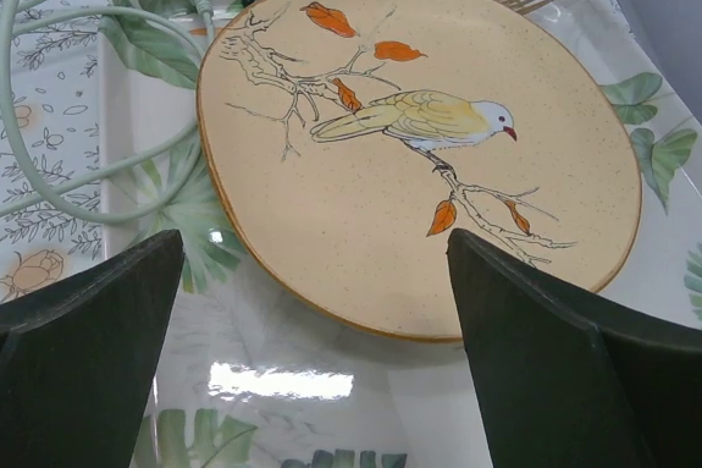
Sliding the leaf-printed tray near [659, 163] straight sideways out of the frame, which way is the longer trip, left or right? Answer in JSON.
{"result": "left"}
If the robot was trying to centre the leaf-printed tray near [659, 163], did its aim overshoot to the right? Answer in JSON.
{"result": "no"}
